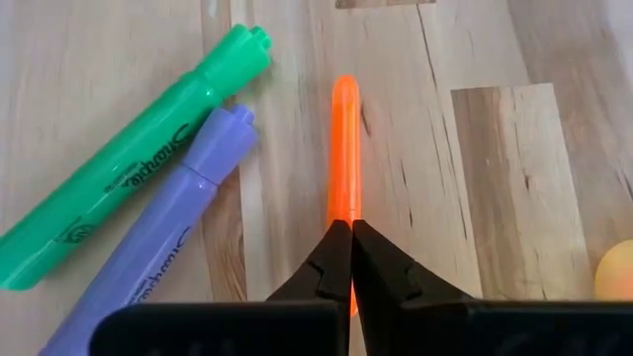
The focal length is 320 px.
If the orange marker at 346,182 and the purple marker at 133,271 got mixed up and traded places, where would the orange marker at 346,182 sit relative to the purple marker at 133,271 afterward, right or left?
left

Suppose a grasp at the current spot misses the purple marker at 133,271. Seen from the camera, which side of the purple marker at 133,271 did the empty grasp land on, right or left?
right

